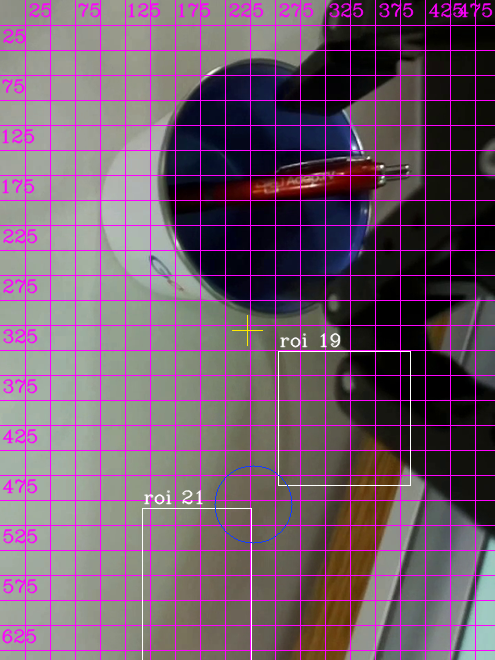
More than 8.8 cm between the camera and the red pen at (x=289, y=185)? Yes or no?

Yes

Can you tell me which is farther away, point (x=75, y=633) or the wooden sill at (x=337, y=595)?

Point (x=75, y=633)

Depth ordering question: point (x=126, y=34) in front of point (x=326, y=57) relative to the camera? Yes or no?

No

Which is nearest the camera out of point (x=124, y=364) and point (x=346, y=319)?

Point (x=346, y=319)

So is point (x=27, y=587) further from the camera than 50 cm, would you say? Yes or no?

No

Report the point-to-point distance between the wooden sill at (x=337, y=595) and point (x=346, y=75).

Around 19.1 cm

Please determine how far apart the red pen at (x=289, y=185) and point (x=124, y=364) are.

Around 11.6 cm

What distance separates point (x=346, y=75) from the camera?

Around 13.3 cm

